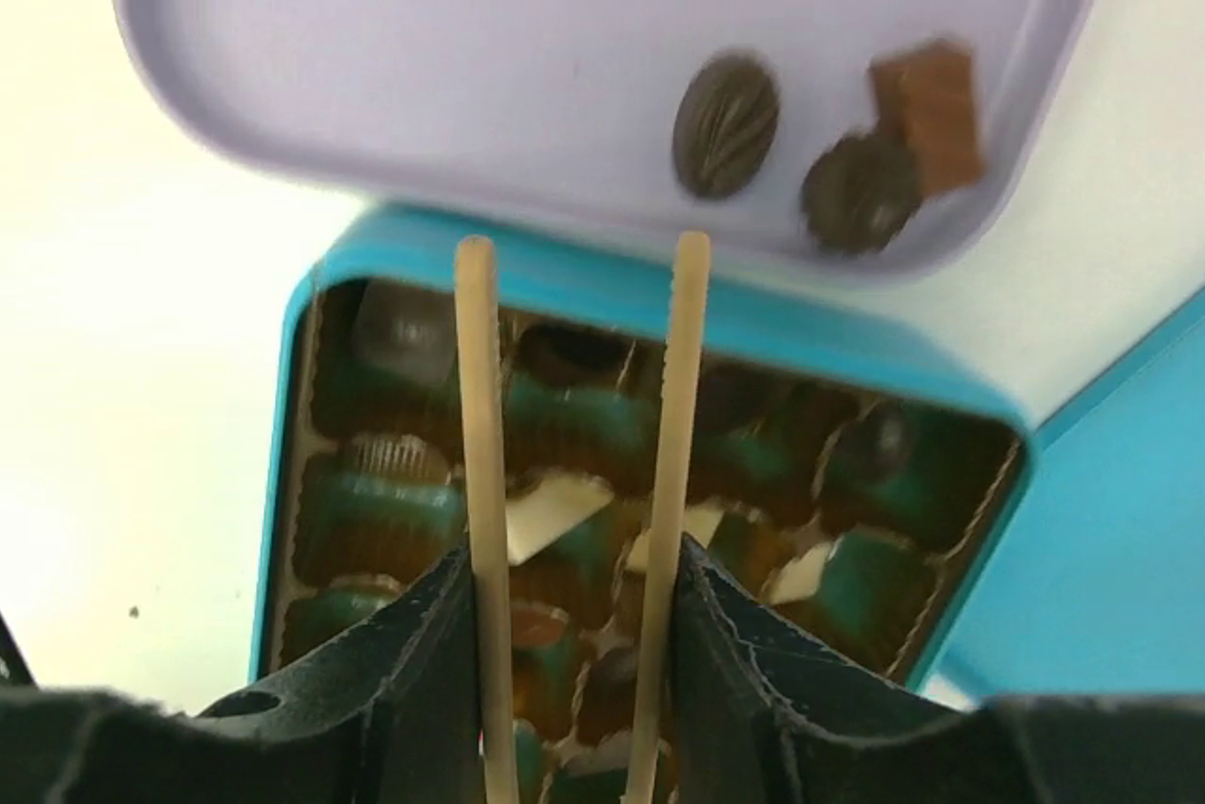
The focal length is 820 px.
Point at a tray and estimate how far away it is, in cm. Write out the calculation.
Pixel: (485, 104)
Endpoints: (204, 140), (1030, 140)
Span in the image = 1030 - 204 = 826 px
Real span: about 20.8 cm
Depth = focal length * real span / span in the image = 820 * 20.8 / 826 = 20.6 cm
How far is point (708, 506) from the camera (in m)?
0.218
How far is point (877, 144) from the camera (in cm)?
20.0
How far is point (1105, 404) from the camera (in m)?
0.255
